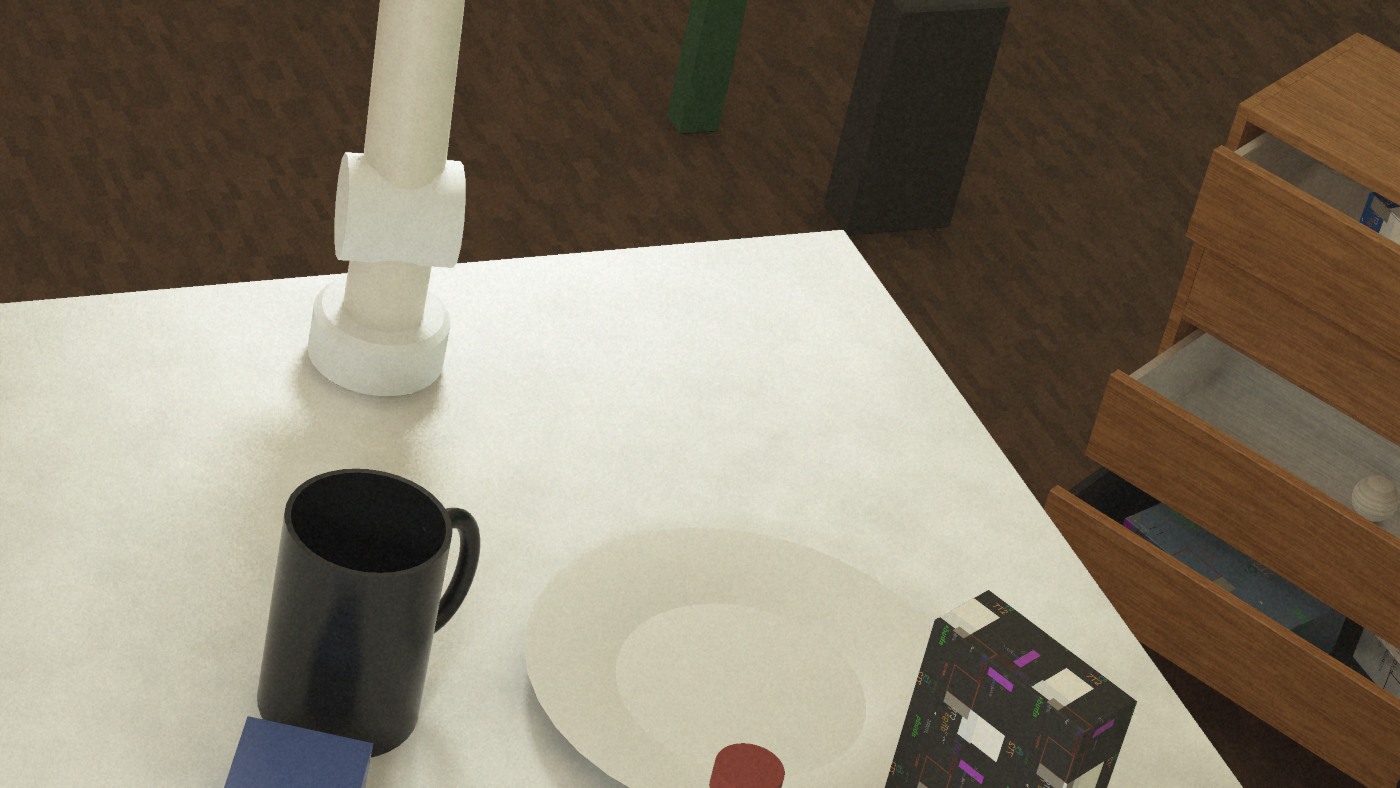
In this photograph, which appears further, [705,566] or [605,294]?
[605,294]

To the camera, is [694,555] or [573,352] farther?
[573,352]

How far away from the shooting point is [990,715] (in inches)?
60.78

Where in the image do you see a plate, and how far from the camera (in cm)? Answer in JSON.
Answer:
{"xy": [724, 659], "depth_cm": 175.6}

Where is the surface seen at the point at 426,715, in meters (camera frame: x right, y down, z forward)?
(-0.132, 0.155, 1.688)

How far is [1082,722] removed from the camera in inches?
59.48

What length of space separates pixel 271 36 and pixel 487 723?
2129 millimetres

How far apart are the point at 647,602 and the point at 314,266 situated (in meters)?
1.681

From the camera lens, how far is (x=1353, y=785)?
3.076 m

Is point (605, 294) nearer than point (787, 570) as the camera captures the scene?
No

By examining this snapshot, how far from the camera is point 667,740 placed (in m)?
1.700

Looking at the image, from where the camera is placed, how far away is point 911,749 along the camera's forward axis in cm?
158.8

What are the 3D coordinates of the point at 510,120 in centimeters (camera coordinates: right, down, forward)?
(-19.9, -28.7, 367.8)

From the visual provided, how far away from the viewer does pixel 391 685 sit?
1.634 metres

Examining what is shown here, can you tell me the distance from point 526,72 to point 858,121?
15.91 inches

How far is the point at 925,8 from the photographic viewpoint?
3.469 metres

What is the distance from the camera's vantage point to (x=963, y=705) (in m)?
1.554

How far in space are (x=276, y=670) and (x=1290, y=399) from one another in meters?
1.644
